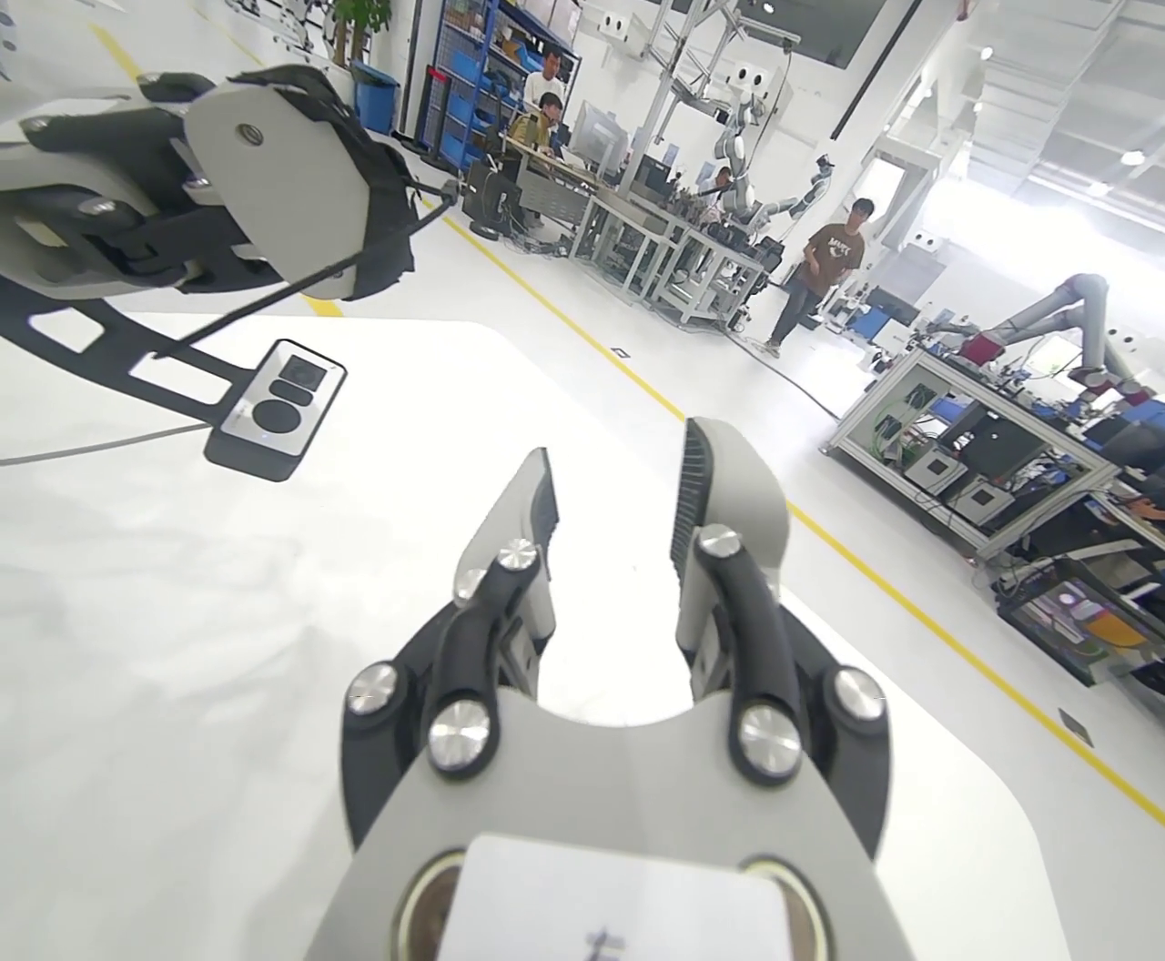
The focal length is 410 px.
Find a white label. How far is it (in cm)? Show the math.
Pixel: (528, 899)
Opposite edges: (455, 897), (782, 897)
Size in the image = 782 − 455 = 327 px
Real size ≈ 3.6 cm
Depth = focal length × real size / size in the image = 410 × 3.6 / 327 = 4.5 cm
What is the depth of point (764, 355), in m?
4.51
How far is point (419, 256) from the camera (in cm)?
254.3
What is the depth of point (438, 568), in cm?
35.6
